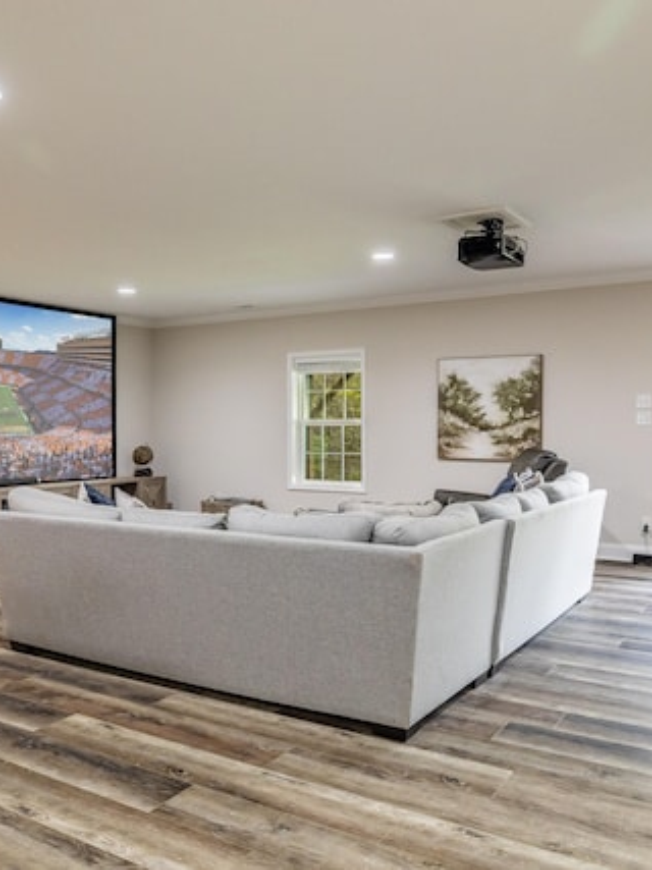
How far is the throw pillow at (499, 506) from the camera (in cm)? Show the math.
Endpoints: (477, 515), (520, 504)
Physical span ≈ 21.6 cm
Span in the image = √((520 − 477)² + (515 − 504)²) = 44 px
Focal length ≈ 770 px
Distance = focal length × physical span / span in the image = 770 × 21.6 / 44 = 378.0 cm
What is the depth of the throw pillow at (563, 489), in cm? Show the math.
Endpoints: (547, 497), (589, 477)
Physical span ≈ 29.2 cm
Span in the image = √((589 − 547)² + (497 − 477)²) = 47 px
Distance = focal length × physical span / span in the image = 770 × 29.2 / 47 = 478.4 cm
